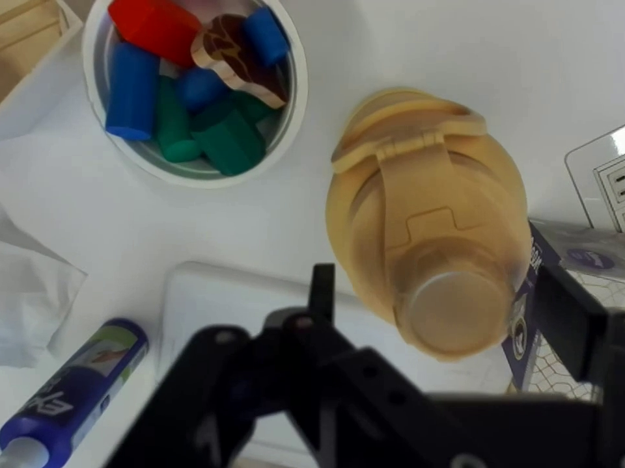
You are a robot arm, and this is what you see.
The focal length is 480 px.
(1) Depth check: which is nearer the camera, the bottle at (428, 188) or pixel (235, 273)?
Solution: the bottle at (428, 188)
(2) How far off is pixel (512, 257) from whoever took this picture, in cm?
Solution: roughly 15.1 cm
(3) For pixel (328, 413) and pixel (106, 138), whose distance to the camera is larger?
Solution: pixel (106, 138)
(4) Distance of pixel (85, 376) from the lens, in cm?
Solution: roughly 38.6 cm
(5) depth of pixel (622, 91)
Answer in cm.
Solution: roughly 34.9 cm
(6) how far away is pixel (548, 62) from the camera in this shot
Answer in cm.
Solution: roughly 34.7 cm
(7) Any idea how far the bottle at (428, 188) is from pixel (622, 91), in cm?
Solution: roughly 29.6 cm
